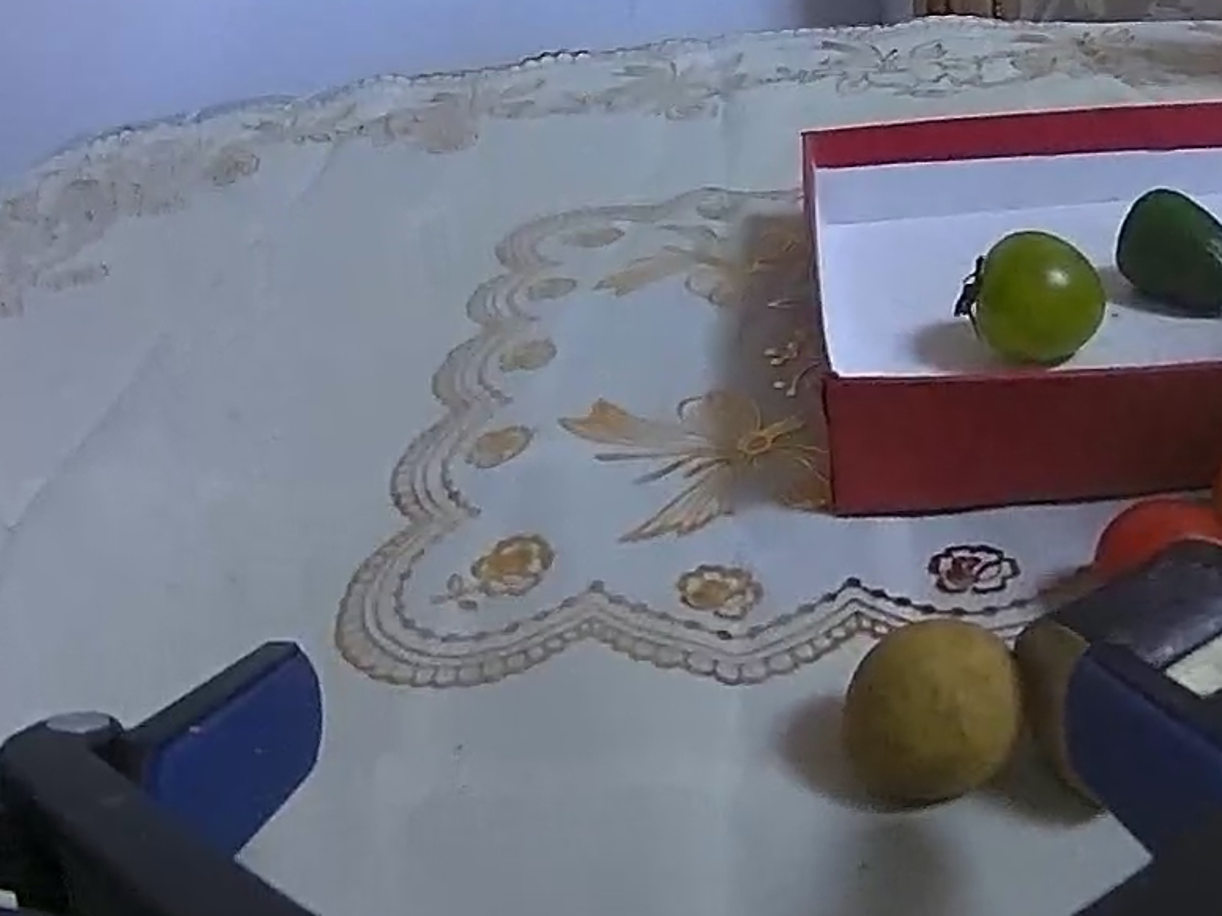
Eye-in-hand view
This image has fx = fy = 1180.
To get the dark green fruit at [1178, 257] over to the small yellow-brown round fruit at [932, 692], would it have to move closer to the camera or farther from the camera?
closer
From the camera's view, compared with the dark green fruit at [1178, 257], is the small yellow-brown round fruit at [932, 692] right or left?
left
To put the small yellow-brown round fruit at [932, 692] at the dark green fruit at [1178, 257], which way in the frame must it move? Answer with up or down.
up
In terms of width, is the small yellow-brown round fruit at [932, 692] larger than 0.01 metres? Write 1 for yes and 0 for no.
1
